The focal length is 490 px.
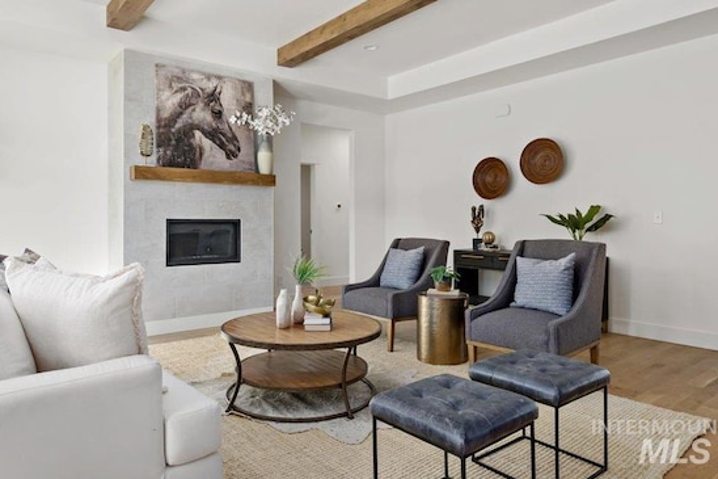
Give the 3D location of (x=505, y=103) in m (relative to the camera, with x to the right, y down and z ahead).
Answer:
(1.74, -1.63, 5.89)

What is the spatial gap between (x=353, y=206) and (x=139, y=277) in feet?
18.7

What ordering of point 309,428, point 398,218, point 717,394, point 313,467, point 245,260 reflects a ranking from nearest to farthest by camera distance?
point 313,467 < point 309,428 < point 717,394 < point 245,260 < point 398,218

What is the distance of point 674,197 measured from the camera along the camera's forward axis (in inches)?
179

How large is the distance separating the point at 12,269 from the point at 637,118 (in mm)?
5103

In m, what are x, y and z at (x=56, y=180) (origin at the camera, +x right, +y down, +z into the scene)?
(-2.93, -0.57, 4.72)

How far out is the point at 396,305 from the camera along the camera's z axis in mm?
4038

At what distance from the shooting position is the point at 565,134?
5346 millimetres

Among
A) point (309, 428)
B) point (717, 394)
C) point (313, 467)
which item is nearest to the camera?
point (313, 467)

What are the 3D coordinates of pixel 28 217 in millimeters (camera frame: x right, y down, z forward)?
(-3101, -209, 4567)

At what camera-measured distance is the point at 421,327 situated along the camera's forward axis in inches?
147

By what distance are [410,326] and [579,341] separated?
6.77ft

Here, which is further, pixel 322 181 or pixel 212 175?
pixel 322 181

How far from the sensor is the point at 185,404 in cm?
159

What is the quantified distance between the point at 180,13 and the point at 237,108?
3.49 ft

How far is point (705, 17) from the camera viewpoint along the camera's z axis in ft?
12.7

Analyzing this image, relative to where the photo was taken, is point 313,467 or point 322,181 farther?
point 322,181

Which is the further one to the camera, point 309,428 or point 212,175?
point 212,175

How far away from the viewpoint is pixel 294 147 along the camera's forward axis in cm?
650

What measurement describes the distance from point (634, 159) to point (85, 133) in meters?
5.40

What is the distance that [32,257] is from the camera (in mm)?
2385

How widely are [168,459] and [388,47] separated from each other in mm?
4765

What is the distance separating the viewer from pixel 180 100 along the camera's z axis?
4851mm
